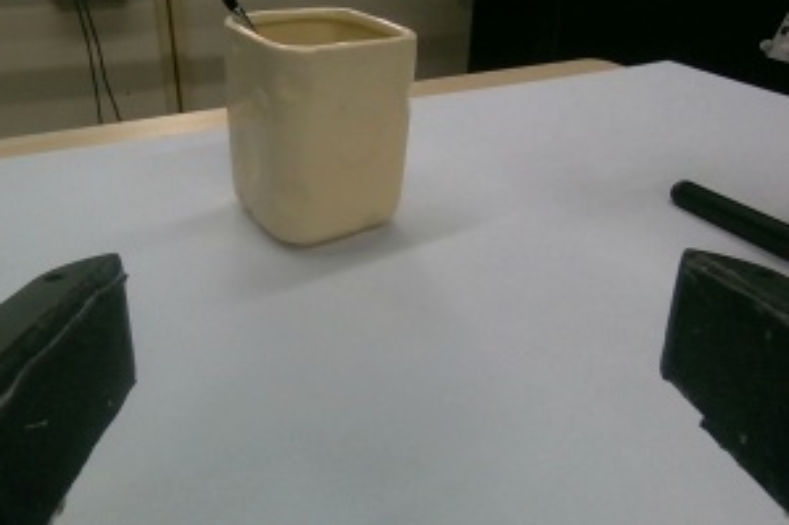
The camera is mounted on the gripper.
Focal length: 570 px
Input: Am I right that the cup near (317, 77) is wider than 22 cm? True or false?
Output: False.
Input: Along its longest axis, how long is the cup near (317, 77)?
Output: 13.5 cm.
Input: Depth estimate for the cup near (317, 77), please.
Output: 25.8 cm.
